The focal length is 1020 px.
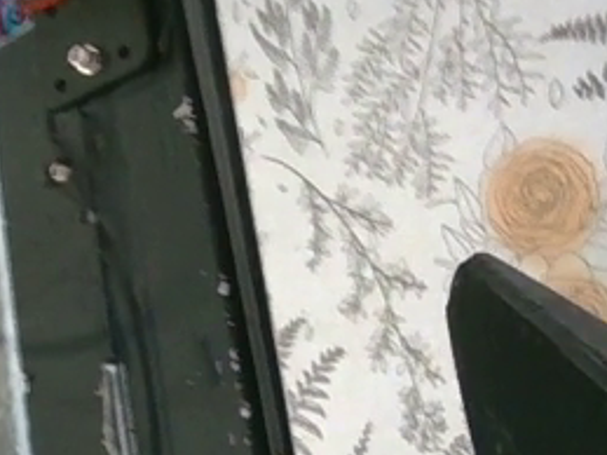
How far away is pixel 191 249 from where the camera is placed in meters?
0.426

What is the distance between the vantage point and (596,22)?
347 mm

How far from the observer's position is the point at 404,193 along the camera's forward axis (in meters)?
0.379

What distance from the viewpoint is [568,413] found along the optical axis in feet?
0.347

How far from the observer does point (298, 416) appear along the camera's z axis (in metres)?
0.393

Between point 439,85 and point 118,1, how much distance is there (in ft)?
0.536

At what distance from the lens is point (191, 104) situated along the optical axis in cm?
43.5

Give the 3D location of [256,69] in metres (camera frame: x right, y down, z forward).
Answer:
(-0.020, -0.066, 0.420)

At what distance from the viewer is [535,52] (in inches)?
14.08

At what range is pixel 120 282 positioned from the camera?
443 mm

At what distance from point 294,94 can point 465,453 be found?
15.1 centimetres

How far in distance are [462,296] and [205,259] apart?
0.280 meters

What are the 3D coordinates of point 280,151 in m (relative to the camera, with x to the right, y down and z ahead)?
(-0.010, -0.031, 0.409)

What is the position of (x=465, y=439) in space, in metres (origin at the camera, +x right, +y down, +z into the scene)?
(0.054, 0.071, 0.358)

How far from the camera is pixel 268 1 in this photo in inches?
16.53

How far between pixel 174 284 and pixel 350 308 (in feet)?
0.274

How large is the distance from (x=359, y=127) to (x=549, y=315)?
0.278 meters

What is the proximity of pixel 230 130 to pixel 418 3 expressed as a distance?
0.099 m
